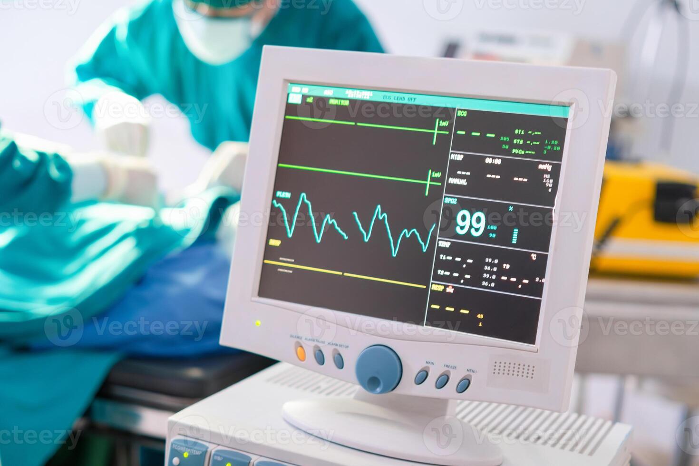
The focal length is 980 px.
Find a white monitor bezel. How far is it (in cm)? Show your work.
Location: (400, 334)
Opposite edges: (237, 242), (598, 186)
Size in pixels = √((598 - 237)² + (242 - 186)²) = 365 px
Real size ≈ 31.5 cm
Distance from the camera = focal length · real size / size in pixels = 980 · 31.5 / 365 = 84.6 cm
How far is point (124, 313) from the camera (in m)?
1.10
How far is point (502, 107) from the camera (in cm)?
83.5
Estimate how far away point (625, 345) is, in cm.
117.4
